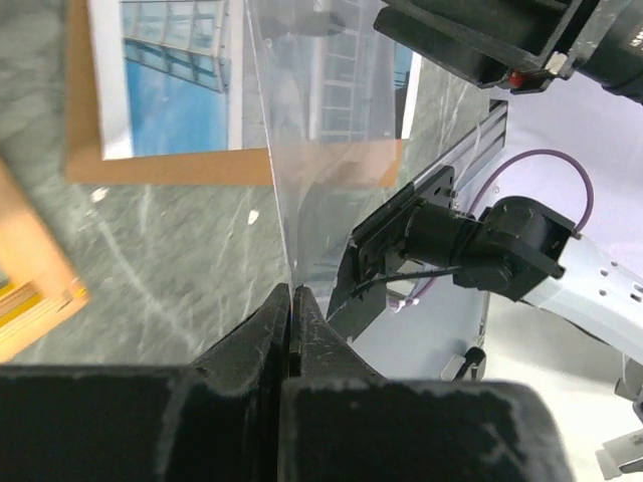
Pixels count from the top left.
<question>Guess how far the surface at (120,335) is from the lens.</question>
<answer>Around 24.1cm</answer>
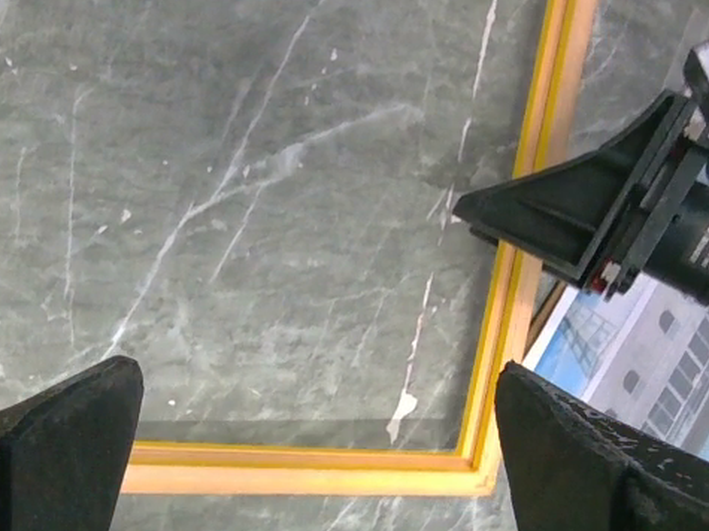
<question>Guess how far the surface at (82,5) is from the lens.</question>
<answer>Around 29.7cm</answer>
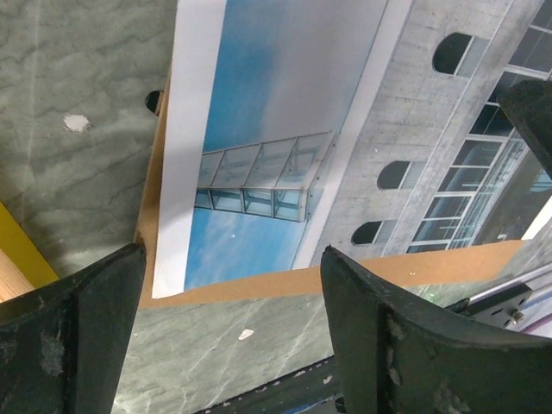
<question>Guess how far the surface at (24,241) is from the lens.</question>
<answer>Around 12.4cm</answer>
